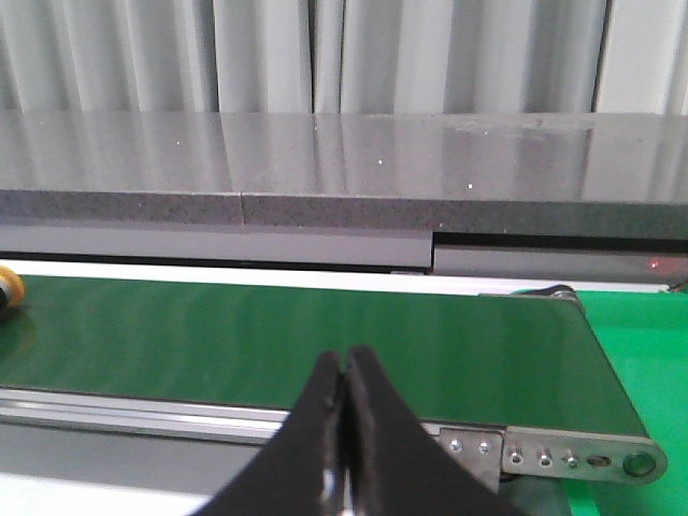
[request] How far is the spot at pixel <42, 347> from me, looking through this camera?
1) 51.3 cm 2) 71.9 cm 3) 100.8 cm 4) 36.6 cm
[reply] 4
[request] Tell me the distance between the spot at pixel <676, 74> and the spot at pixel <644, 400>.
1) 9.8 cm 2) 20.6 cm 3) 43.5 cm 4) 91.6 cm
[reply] 4
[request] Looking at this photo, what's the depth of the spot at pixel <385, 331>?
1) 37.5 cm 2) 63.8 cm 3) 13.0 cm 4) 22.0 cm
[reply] 1
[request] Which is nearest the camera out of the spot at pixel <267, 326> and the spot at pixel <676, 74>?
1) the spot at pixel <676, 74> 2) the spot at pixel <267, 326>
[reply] 2
